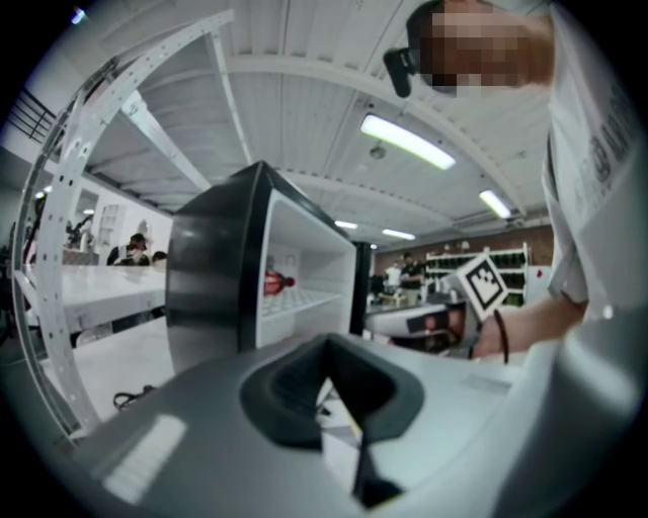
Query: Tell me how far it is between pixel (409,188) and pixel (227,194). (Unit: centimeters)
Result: I'd say 332.0 cm.
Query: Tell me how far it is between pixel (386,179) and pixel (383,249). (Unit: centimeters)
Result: I'd say 299.6 cm.
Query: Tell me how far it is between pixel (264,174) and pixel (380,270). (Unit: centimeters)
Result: I'd say 535.6 cm.
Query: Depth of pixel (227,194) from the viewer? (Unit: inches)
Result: Somewhere near 6.0 in.
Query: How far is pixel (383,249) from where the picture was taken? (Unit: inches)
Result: Close to 201.8 in.
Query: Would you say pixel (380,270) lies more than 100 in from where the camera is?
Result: yes
